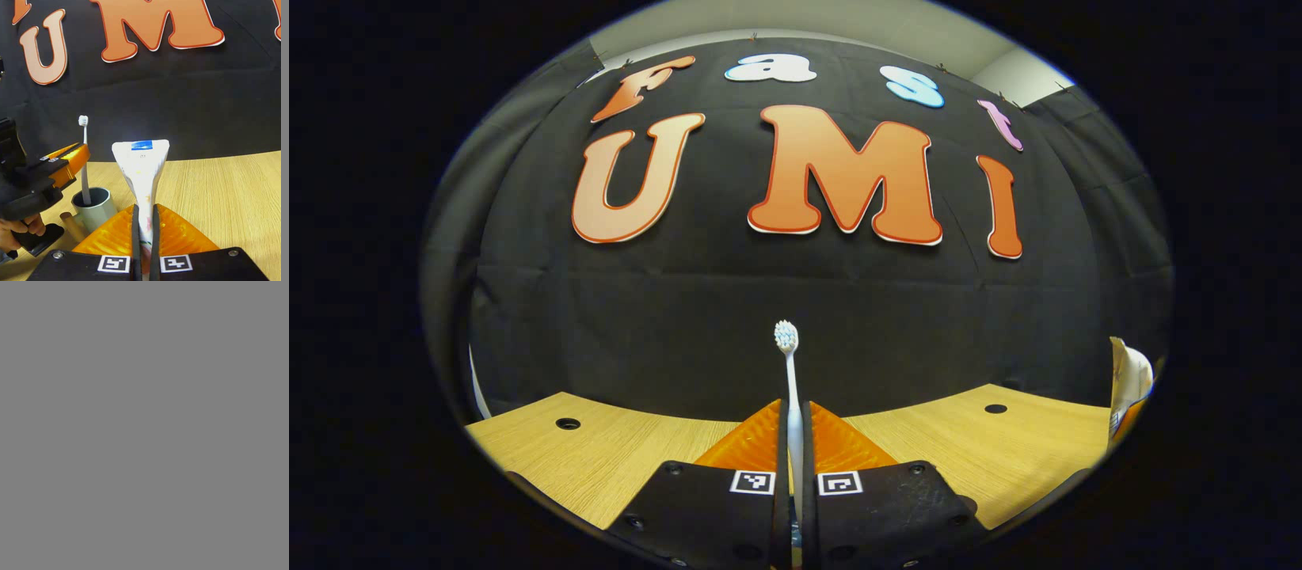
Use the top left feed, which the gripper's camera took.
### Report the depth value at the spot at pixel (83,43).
Roughly 49.3 cm.

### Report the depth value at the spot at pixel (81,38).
Roughly 48.6 cm.

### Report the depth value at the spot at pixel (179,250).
Roughly 8.1 cm.

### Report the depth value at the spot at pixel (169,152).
Roughly 60.1 cm.

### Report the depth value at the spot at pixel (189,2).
Roughly 33.5 cm.

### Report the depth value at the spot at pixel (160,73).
Roughly 47.3 cm.

